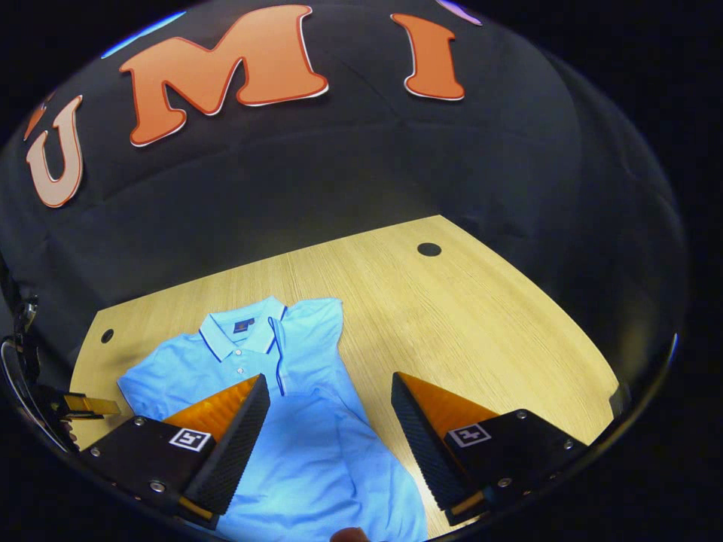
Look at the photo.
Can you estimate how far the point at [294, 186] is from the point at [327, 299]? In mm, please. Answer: 243
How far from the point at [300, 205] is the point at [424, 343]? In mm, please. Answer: 360
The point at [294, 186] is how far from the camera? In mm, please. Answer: 412
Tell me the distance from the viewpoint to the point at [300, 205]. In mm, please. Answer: 450
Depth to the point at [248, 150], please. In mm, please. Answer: 322
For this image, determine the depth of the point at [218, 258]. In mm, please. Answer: 472
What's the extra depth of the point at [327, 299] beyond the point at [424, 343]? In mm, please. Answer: 77
